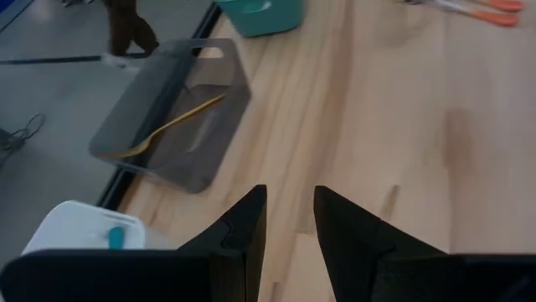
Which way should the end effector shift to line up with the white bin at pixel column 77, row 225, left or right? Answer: The side of the gripper that the white bin at pixel column 77, row 225 is on is the left.
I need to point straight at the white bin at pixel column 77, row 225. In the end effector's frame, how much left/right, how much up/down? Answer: The in-plane displacement from the gripper axis to the white bin at pixel column 77, row 225 amounts to 0.224 meters to the left and 0.121 meters down.
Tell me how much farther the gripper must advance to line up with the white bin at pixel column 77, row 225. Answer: Counting only the direction the gripper points, the white bin at pixel column 77, row 225 is ahead of the jaw tips by 0.156 meters.
